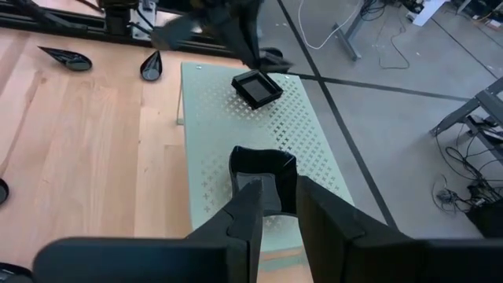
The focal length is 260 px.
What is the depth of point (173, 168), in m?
0.48
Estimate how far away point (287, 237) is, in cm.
30.7
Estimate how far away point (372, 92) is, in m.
2.51
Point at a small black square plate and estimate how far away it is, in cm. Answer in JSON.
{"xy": [255, 86], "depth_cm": 42.4}
